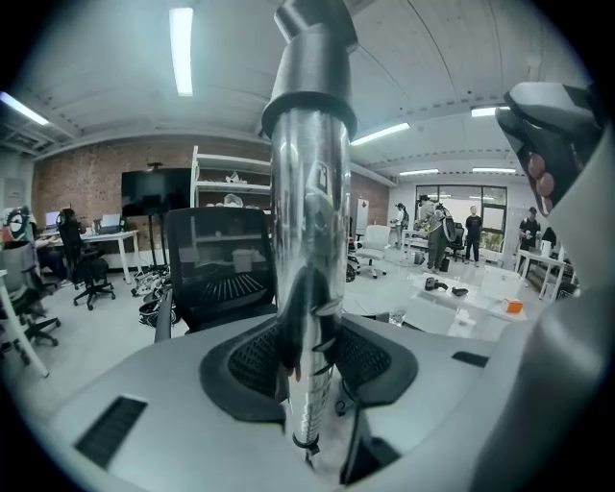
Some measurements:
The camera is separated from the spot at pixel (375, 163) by 15.4 feet.
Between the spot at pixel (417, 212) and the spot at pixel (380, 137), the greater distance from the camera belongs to the spot at pixel (417, 212).
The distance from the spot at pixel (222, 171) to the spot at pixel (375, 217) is 18.7 feet.
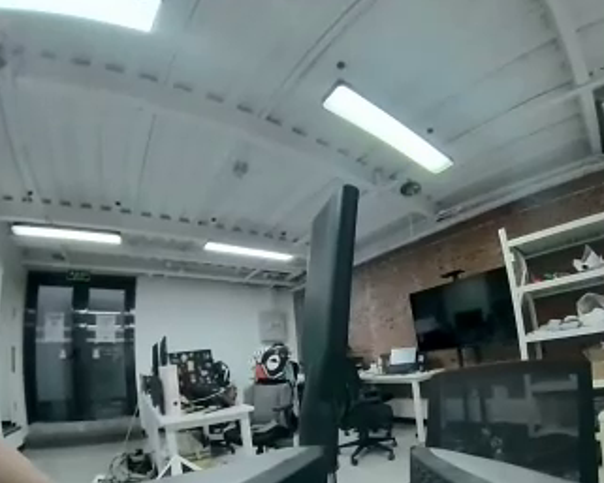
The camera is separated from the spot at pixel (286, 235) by 15.6 feet.
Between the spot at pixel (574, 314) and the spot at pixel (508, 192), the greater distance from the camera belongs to the spot at pixel (508, 192).
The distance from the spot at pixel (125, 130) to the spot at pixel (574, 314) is 15.1 feet.
